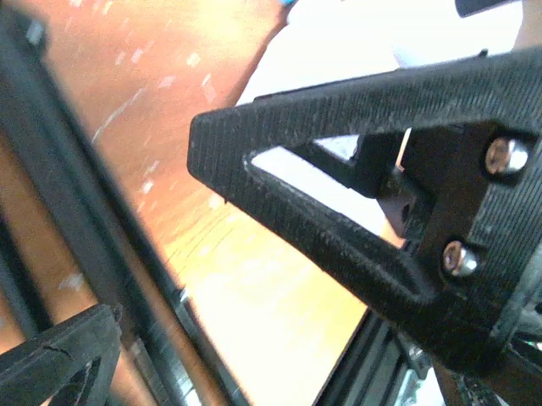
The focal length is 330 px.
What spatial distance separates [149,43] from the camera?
9.09 inches

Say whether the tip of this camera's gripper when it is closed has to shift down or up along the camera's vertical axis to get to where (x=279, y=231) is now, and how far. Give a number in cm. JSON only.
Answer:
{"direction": "up", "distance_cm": 2.9}

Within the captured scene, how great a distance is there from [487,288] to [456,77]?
0.039m

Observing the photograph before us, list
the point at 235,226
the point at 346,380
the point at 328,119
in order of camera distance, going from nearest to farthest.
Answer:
the point at 328,119 → the point at 235,226 → the point at 346,380

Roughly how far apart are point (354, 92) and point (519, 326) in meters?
0.055

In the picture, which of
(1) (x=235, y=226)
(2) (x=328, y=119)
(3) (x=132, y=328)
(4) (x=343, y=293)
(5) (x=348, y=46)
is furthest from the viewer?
(5) (x=348, y=46)

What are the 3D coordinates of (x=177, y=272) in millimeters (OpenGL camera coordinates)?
(-56, -42, -202)

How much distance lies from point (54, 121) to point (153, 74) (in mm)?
76

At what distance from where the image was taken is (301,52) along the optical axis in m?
0.352

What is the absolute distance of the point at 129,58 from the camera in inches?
8.56

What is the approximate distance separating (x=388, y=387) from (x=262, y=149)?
32.5cm

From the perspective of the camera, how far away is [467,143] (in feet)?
0.206

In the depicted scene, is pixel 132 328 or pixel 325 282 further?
pixel 325 282

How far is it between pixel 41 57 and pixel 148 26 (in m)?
0.081

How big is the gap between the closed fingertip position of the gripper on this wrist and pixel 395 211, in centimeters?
7.9

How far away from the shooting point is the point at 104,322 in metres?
0.088

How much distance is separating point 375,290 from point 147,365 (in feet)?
0.506

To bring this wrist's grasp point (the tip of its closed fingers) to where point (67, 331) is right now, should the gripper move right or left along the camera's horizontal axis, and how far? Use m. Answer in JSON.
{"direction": "left", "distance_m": 0.047}

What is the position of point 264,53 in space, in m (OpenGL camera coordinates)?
(-0.003, 0.141, -0.309)

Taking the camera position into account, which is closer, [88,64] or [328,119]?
[328,119]

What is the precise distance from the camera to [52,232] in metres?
0.163

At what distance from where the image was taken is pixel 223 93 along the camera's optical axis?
0.268 m

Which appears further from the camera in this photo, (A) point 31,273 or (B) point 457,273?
(A) point 31,273

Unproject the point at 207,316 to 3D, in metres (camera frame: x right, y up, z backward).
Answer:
(-0.039, -0.071, -0.208)

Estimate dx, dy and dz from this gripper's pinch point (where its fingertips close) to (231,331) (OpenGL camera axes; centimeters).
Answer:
(-2.5, -4.9, -12.2)

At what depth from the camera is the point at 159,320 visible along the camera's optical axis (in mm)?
188

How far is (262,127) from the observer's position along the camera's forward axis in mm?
70
